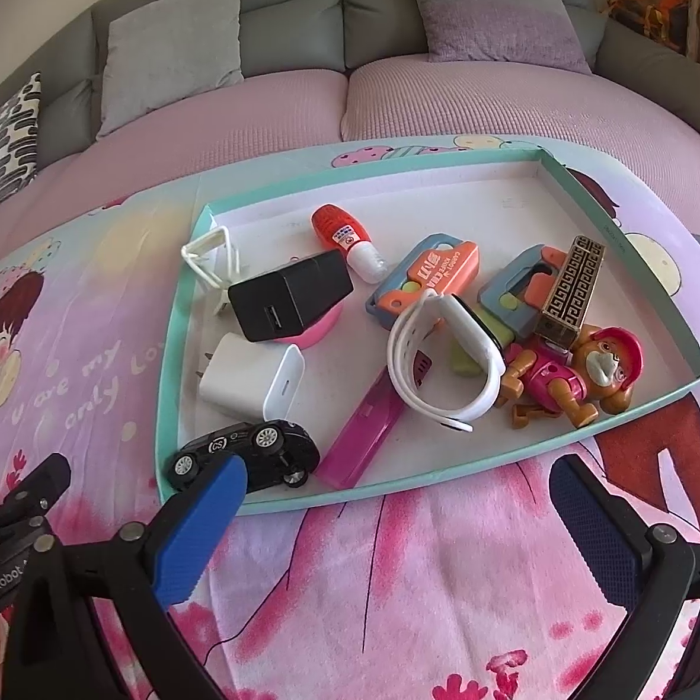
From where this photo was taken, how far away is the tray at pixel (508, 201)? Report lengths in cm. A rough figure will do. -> 27
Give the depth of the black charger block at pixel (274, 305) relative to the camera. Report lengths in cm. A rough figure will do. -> 16
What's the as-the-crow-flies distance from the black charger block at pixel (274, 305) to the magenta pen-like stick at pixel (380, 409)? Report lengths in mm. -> 70
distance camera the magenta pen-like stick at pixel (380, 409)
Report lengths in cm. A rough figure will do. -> 17
